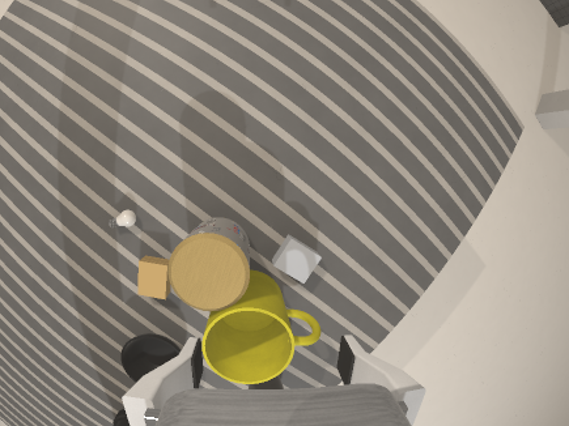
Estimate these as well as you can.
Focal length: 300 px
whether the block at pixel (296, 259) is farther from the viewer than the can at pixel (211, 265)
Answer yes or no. Yes.
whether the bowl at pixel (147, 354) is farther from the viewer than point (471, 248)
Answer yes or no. No.
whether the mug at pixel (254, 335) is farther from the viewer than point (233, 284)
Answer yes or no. Yes.
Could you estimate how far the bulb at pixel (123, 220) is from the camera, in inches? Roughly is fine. 13 in.
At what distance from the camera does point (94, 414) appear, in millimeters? 365 mm.
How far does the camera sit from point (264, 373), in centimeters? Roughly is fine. 28 cm.
